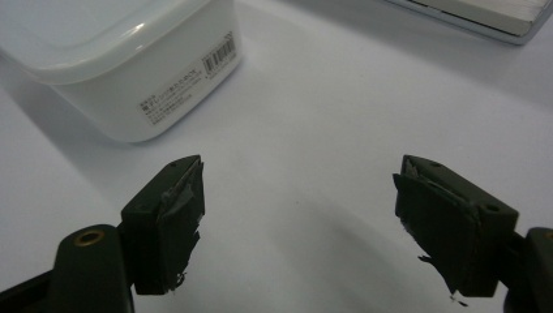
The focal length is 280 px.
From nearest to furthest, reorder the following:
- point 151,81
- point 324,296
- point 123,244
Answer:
point 123,244 → point 324,296 → point 151,81

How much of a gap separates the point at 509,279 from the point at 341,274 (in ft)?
0.23

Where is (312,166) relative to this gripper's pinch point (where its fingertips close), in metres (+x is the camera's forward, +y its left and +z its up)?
(0.039, -0.011, 0.003)

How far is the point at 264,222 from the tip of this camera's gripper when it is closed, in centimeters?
3.8

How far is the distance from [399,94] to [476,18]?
78 mm

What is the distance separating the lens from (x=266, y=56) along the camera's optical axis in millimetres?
198

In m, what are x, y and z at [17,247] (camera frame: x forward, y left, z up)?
(0.145, 0.133, -0.046)

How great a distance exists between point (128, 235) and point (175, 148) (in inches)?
4.24

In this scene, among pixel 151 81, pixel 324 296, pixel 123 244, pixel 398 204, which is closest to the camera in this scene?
pixel 123 244

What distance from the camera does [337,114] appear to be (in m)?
0.17

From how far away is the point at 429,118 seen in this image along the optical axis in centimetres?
15.9

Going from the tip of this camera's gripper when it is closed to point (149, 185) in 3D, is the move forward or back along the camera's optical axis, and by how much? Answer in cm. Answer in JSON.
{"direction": "back", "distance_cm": 3.5}

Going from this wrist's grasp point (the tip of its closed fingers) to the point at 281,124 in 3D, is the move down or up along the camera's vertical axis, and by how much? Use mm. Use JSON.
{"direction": "up", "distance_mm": 28}

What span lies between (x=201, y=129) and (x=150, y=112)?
0.098ft

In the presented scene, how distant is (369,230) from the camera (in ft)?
0.43

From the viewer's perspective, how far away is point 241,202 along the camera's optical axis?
145mm

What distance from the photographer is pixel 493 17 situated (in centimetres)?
17.7

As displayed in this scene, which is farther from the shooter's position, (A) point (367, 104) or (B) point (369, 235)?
(A) point (367, 104)

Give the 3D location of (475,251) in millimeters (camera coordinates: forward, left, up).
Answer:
(66, -47, -22)

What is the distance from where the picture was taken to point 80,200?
0.509ft

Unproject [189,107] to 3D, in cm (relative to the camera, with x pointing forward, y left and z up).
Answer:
(17.3, 5.2, 3.0)

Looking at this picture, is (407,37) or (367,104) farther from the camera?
(407,37)

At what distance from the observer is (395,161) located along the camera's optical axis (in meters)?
0.15

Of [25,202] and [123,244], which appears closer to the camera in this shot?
[123,244]

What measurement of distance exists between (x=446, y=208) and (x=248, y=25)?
0.20 meters

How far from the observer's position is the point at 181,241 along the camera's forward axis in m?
0.08

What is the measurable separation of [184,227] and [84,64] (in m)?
0.09
